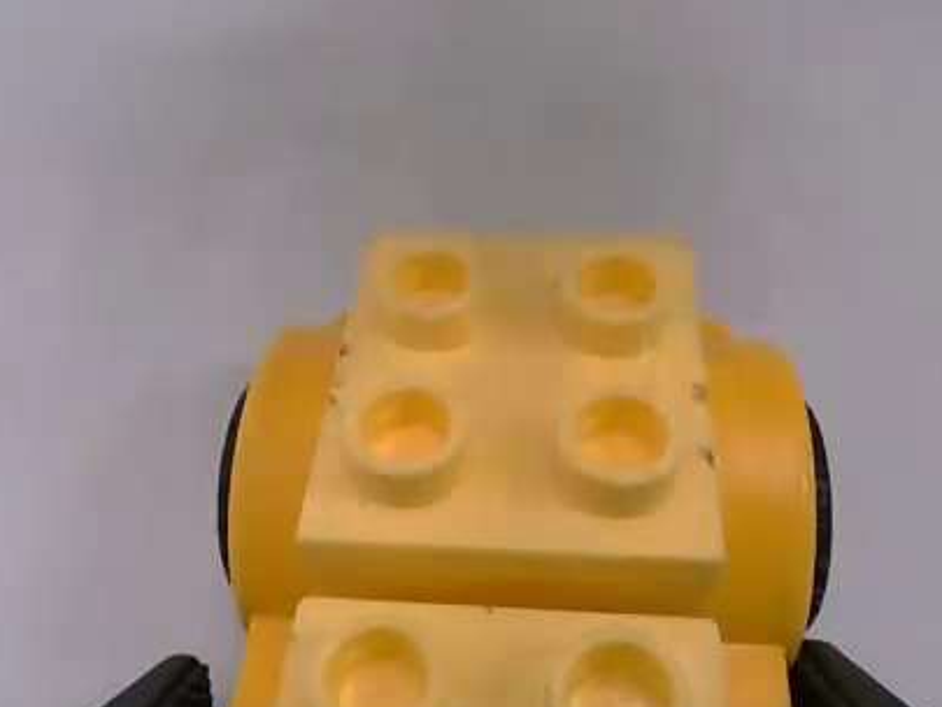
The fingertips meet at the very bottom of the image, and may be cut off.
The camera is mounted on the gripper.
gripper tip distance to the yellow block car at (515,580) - 0.03 metres
